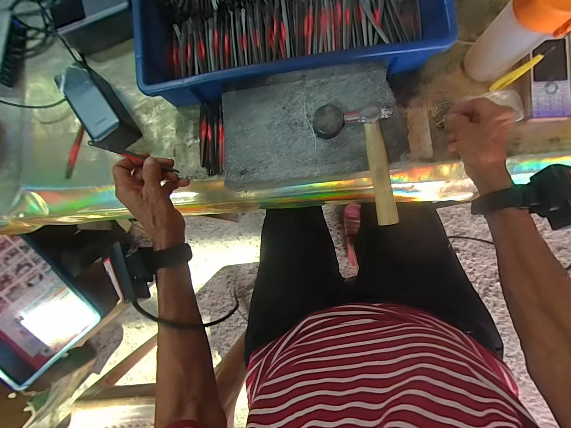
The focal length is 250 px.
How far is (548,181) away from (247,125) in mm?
359

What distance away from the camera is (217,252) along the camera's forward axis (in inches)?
36.31

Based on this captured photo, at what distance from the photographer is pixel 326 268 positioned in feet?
1.472

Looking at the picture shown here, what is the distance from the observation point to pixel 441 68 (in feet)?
1.258

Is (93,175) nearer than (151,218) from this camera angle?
No

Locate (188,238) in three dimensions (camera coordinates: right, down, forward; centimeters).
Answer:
(-35.5, 9.1, 91.5)

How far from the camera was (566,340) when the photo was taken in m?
0.232

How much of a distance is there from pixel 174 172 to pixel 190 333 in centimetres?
20.8

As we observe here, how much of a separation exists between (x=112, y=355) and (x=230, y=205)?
88.5cm

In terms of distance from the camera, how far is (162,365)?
0.279 meters

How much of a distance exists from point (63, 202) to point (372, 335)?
513 mm

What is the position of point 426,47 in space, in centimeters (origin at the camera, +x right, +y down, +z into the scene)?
(18.4, -21.7, 32.5)

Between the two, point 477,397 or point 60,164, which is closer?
point 477,397

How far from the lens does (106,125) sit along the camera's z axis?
36.6 cm

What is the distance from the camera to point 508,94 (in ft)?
1.182

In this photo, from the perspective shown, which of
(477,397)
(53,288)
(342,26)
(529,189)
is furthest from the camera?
(53,288)

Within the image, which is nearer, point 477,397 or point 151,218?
point 477,397

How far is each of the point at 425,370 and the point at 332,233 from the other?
0.691 metres

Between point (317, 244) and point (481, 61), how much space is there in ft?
1.187

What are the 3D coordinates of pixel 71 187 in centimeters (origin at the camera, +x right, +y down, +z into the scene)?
(-35.4, -4.4, 41.3)

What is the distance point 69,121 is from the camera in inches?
17.34

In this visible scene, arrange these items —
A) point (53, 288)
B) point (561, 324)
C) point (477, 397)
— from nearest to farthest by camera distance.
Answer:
point (477, 397) → point (561, 324) → point (53, 288)

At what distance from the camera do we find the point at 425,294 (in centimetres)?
37.9
